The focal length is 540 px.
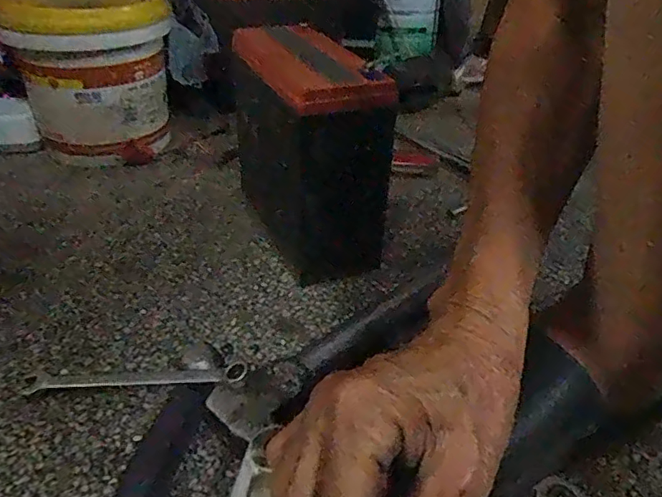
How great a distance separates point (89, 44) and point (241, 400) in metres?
0.412

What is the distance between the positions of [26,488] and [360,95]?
0.713 meters

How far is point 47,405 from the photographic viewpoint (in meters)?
0.354

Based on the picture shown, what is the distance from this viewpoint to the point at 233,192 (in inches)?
23.64

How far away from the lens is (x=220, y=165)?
2.048ft

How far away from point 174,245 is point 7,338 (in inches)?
6.18

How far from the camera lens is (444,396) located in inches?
8.12

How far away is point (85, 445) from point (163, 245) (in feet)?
0.699

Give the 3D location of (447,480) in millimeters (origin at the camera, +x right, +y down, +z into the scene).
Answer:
(43, 85, 202)

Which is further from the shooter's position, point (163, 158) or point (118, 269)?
point (163, 158)

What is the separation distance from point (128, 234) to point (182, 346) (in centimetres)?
16.8

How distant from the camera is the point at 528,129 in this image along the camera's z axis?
10.34 inches

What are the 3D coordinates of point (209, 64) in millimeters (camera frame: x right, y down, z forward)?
(-156, -237, 684)

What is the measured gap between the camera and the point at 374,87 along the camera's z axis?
879mm

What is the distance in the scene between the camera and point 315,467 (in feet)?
0.687

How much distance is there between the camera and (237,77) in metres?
0.722

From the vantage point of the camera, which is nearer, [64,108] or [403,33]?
[64,108]

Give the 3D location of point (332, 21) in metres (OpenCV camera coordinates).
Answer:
(0.001, -0.345, 0.805)

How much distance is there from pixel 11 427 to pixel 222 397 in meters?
0.138

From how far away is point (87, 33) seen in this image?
0.533 meters

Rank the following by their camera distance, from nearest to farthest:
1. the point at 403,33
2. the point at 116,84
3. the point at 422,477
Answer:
the point at 422,477 < the point at 116,84 < the point at 403,33

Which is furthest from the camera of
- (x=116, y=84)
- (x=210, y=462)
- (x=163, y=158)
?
(x=163, y=158)
